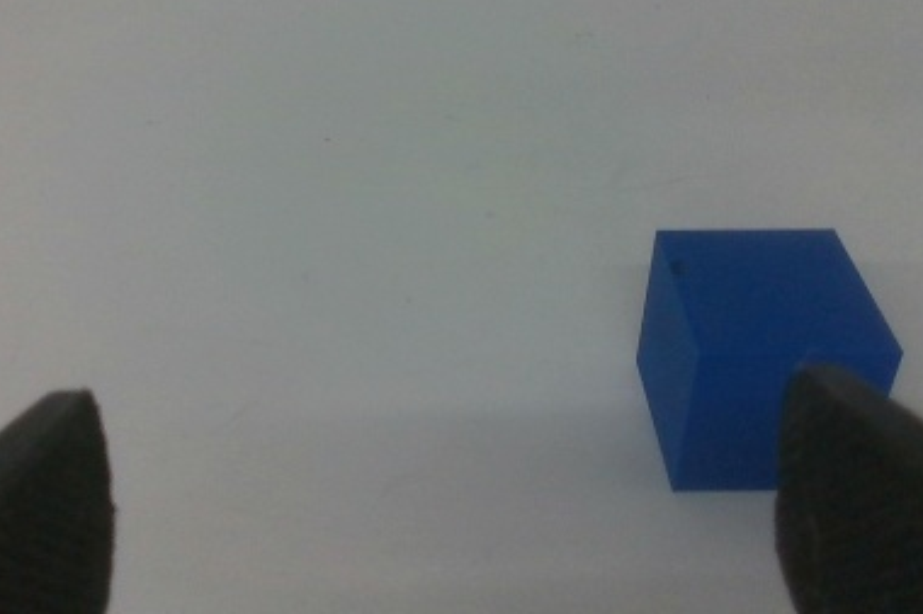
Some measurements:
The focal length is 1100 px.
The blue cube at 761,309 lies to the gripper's right.
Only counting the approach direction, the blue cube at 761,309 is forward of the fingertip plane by 14.8 cm.
